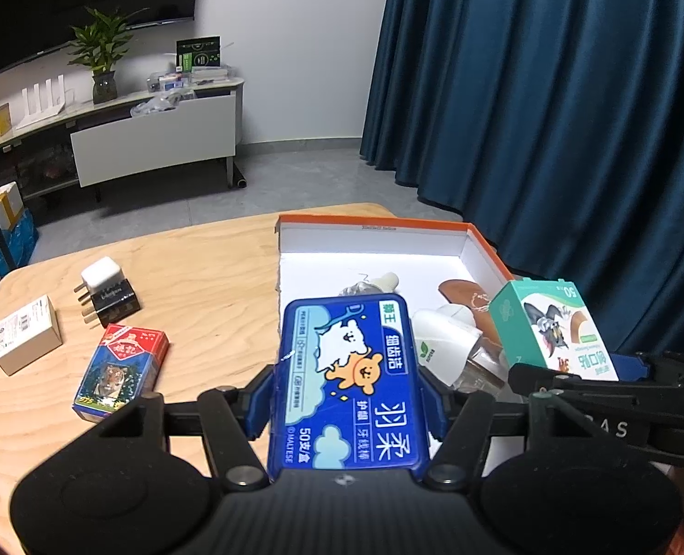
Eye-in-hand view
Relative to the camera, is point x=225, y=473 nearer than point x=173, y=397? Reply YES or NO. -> YES
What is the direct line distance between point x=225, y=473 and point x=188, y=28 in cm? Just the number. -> 147.9
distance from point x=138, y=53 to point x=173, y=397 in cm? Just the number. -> 137.3
